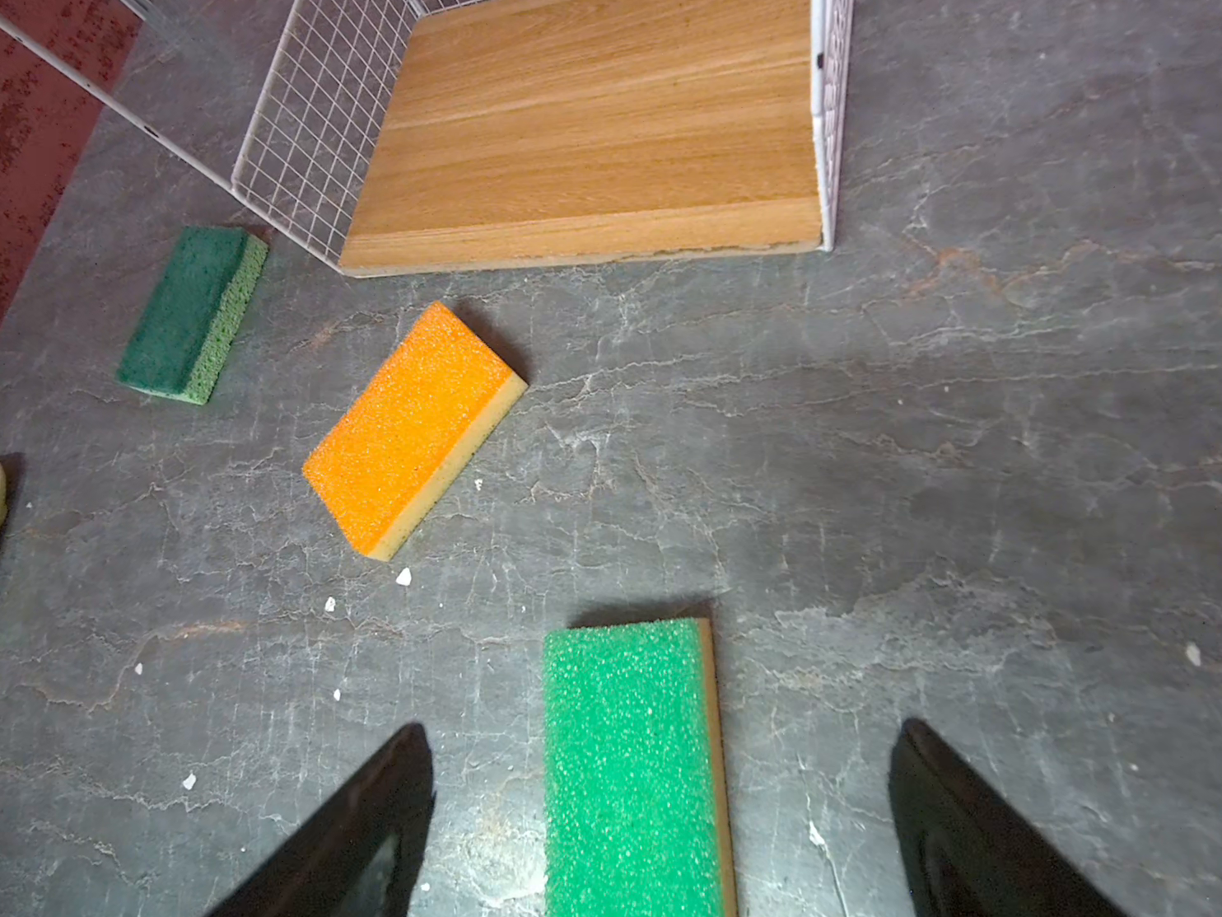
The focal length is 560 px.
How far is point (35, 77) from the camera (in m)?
0.542
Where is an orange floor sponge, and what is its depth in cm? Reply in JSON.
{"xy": [395, 451], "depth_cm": 28.6}
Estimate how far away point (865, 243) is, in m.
0.257
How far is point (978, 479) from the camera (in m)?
0.217
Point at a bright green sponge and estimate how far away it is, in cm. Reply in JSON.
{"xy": [176, 351], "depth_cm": 36.6}
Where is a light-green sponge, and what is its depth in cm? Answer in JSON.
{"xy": [637, 797], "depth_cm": 20.7}
